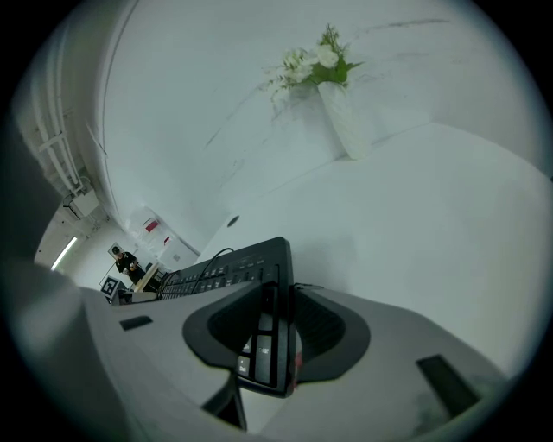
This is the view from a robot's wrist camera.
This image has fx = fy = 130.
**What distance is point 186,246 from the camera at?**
47.4 inches

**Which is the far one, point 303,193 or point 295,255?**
point 303,193

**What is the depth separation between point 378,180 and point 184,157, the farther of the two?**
12.2 inches

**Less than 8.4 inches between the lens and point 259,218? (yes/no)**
no

